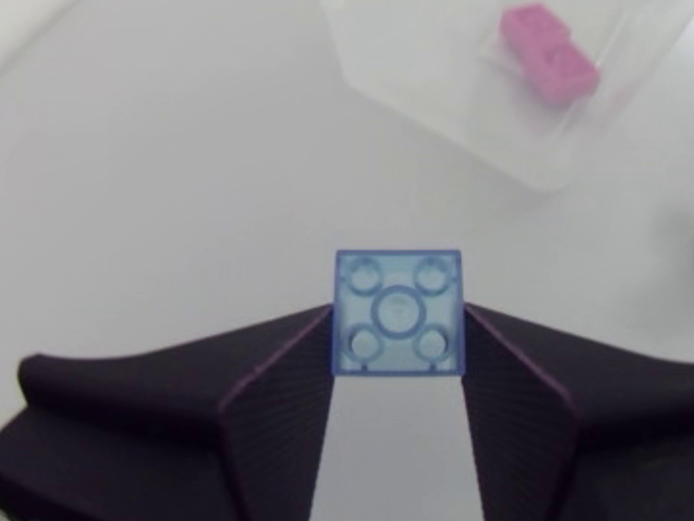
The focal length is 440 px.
The spot at pixel column 256, row 279 appears at a camera distance of 188 mm.
The spot at pixel column 598, row 210 appears at a camera distance of 185 mm.
The spot at pixel column 531, row 345 appears at a camera distance of 67 mm.
